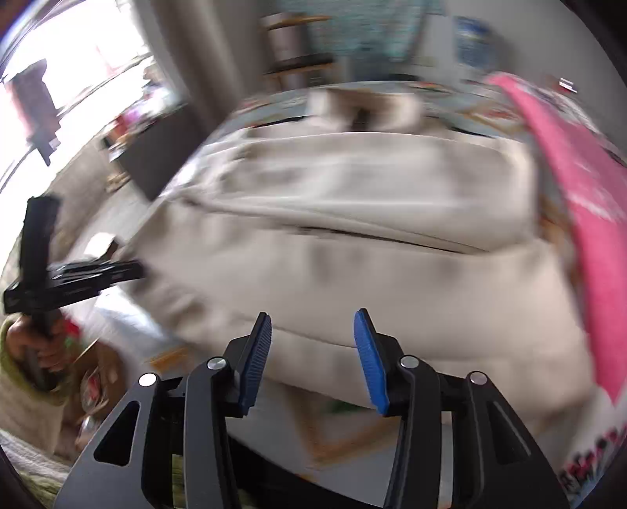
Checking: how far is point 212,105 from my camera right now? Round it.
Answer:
Around 139 cm.
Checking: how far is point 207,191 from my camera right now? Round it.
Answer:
Around 28 cm.
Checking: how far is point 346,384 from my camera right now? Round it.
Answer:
Around 15 cm.
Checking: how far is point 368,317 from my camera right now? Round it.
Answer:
Around 11 cm.
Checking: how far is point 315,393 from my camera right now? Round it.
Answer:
Around 16 cm.
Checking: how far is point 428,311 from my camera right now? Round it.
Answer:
Around 16 cm.
